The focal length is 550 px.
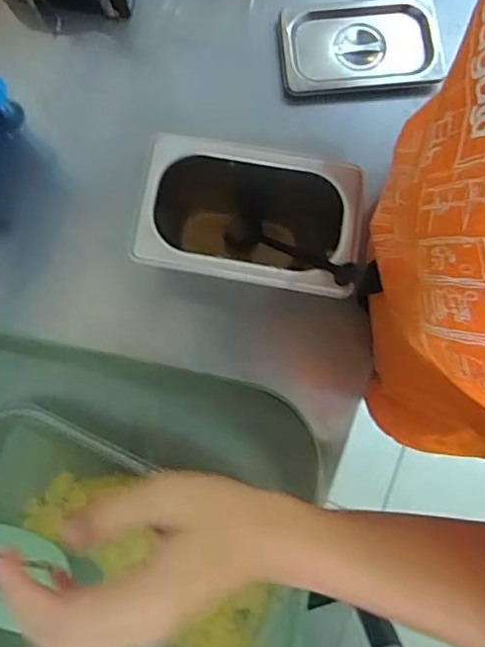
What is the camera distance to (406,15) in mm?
582

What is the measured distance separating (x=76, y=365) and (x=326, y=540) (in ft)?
1.058

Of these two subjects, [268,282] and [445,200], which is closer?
[445,200]

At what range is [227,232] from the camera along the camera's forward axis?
0.563 m

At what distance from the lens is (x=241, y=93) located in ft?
2.795

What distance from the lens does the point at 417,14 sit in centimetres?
58.0

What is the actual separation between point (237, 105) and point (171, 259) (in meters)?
0.534

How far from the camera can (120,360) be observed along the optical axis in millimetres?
559

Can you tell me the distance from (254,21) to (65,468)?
2.146 feet

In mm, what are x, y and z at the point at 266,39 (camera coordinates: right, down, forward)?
(37, -429, 780)

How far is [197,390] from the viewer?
1.833 feet

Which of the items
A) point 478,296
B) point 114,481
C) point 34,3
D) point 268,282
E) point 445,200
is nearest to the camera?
point 478,296

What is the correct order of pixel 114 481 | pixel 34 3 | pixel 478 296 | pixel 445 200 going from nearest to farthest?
pixel 478 296 < pixel 445 200 < pixel 114 481 < pixel 34 3

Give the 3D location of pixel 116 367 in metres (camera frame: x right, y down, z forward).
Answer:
(-0.129, 0.042, 0.558)

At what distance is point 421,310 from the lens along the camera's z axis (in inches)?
12.45

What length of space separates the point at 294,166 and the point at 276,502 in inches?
10.18

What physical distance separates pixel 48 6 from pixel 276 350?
0.470m

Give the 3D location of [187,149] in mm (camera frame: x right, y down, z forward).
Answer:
(-46, -145, 438)

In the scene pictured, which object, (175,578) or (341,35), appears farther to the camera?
(341,35)

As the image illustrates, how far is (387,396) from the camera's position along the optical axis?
0.566 metres

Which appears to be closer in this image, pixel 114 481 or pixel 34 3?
pixel 114 481

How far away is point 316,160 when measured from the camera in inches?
17.56

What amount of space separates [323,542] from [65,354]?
33.2 centimetres
